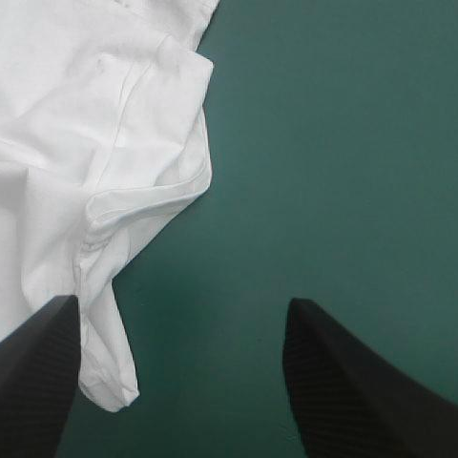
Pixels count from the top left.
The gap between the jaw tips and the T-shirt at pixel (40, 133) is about 0.23 m.
